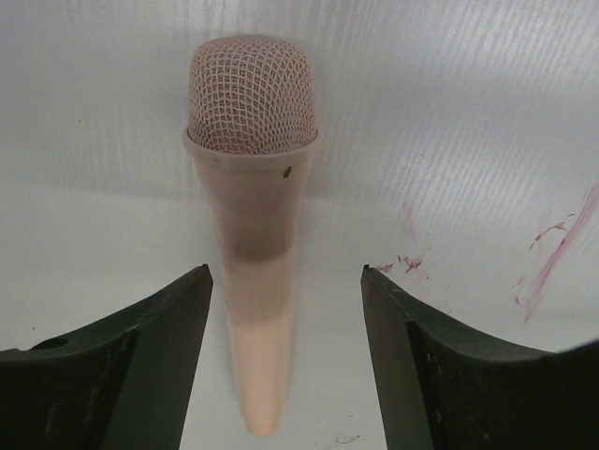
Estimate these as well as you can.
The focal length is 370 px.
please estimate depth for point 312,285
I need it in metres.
0.208 metres
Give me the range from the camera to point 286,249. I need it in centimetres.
16.1 centimetres
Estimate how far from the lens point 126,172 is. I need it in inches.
6.7 inches
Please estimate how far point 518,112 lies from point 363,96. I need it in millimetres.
70 millimetres
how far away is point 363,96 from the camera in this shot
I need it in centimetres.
15.4 centimetres
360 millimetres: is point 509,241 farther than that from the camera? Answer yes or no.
no
